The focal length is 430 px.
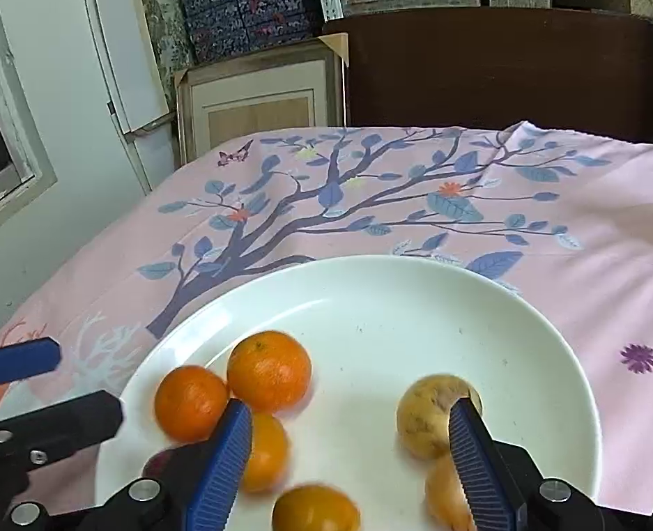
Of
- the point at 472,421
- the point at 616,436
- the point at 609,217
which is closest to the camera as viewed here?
the point at 472,421

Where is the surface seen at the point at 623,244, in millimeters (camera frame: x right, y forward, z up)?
(245, 295, 22)

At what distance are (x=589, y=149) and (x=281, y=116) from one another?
96.5 cm

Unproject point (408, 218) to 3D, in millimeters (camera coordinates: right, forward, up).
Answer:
(75, 388, 44)

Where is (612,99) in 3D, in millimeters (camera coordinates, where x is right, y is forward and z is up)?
(682, 817, 422)

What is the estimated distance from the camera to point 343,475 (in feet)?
0.640

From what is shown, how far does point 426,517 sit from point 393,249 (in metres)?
0.227

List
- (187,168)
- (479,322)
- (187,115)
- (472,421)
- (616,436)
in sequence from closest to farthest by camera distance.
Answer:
1. (472,421)
2. (616,436)
3. (479,322)
4. (187,168)
5. (187,115)

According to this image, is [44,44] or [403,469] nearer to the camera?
[403,469]

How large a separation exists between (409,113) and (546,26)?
443 millimetres

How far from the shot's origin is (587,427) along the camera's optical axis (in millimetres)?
153

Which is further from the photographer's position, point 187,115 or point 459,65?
point 187,115

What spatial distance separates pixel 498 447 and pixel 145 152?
5.097 ft

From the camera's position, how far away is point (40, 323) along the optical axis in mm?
372

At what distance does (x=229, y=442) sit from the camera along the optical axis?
0.098 m

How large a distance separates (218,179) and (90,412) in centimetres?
47.4

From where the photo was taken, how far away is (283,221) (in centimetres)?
42.3

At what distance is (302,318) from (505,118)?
940 mm

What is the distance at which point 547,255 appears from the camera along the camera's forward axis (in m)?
0.305

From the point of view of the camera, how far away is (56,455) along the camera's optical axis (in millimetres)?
108

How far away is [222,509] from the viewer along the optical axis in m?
0.084

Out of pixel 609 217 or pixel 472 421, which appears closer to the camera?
pixel 472 421

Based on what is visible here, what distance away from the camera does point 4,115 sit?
98.5 cm
